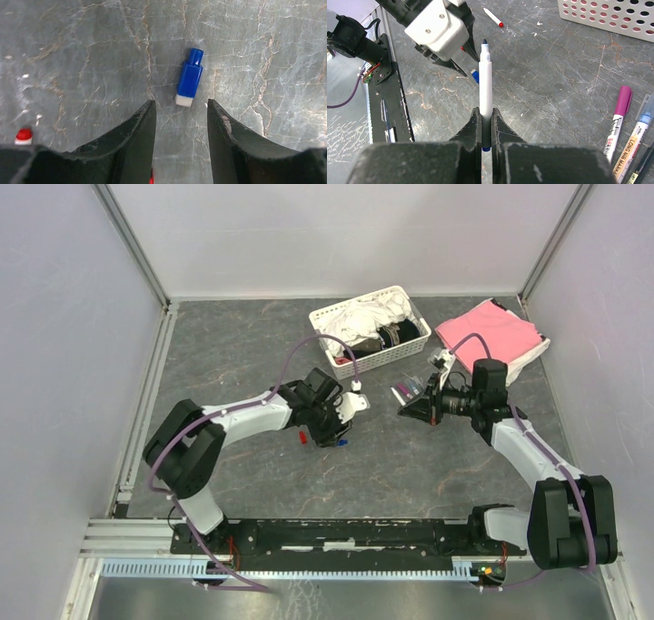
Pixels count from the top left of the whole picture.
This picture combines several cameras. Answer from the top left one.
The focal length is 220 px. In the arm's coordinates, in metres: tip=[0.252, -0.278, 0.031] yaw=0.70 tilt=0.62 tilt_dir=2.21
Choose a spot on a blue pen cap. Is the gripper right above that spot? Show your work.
Blue pen cap: at (189, 78)
Going straight down, the gripper lands at: (181, 100)
Offset right in the image ≈ 0.006 m
Offset up in the image ≈ 0.016 m
Image right, in the arm's axes = (cos(yaw), sin(yaw)) = (cos(0.70), sin(0.70)) = (0.765, 0.644)
Image up, in the arm's axes = (-sin(yaw), cos(yaw)) = (-0.644, 0.765)
Move = offset right × image right + offset up × image up = 0.006 × (0.765, 0.644) + 0.016 × (-0.644, 0.765) = (-0.006, 0.016) m
Goal = tip + move = (0.252, -0.278) + (-0.006, 0.016) = (0.246, -0.262) m
Length of the move = √((-0.006)² + 0.016²) = 0.017 m
Lined up (within 0.02 m)? 0.017 < 0.02, so yes
